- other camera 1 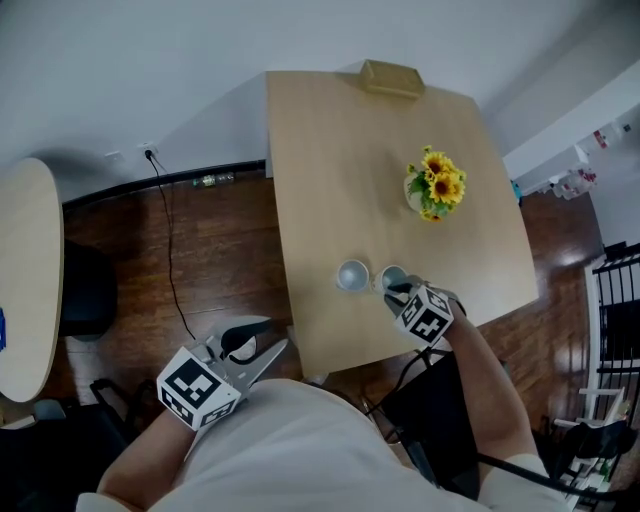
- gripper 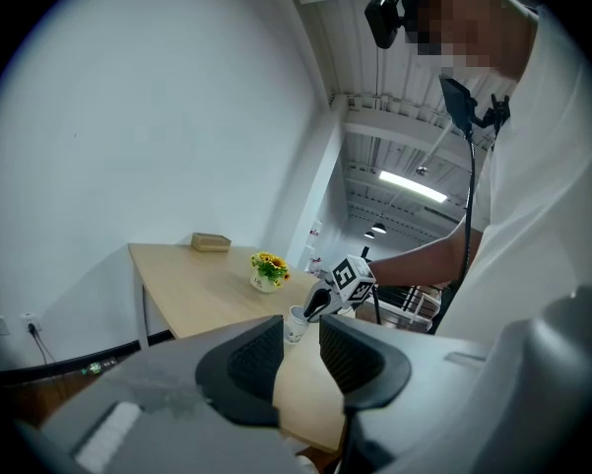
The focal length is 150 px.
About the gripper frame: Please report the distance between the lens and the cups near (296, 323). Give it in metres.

0.368 m

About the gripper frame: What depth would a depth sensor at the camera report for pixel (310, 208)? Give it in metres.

1.657 m

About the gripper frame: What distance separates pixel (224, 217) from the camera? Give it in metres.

0.979 m

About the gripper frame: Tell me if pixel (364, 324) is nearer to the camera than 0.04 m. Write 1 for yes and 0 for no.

0

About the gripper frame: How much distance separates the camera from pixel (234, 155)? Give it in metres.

0.851 m

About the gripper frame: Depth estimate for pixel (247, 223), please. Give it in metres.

1.211 m

